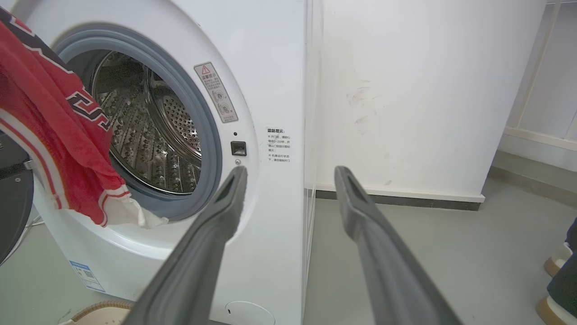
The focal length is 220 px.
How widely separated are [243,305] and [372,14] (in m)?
0.904

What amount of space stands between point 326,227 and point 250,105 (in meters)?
0.698

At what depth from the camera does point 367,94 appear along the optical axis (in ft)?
2.677

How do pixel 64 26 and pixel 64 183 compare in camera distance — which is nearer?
pixel 64 183

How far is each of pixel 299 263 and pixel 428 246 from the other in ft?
2.023

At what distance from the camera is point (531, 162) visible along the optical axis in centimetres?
117.6

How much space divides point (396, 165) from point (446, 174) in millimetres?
198

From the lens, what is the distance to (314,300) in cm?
60.5

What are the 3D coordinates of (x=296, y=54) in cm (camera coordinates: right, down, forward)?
(1.1, -11.8, 24.7)

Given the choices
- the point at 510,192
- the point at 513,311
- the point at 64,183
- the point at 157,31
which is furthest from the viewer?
the point at 510,192

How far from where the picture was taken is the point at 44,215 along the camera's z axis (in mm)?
477

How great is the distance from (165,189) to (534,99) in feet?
5.532

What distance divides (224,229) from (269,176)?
0.239 meters

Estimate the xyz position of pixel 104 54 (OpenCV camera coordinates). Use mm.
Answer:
(-324, -188, 382)

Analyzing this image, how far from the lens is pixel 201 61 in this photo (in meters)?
0.288

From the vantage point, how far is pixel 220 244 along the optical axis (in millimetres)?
78

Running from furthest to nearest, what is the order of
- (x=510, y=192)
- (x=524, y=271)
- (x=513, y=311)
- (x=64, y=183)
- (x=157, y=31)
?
(x=510, y=192), (x=524, y=271), (x=513, y=311), (x=157, y=31), (x=64, y=183)

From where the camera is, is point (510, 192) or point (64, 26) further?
point (510, 192)

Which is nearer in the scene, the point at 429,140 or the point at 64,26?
the point at 64,26

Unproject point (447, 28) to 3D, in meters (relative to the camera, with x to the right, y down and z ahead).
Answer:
(0.507, -0.417, 0.681)

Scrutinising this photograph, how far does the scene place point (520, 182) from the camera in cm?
107.7

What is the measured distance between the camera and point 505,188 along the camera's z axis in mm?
1069

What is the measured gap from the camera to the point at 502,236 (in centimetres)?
79.0
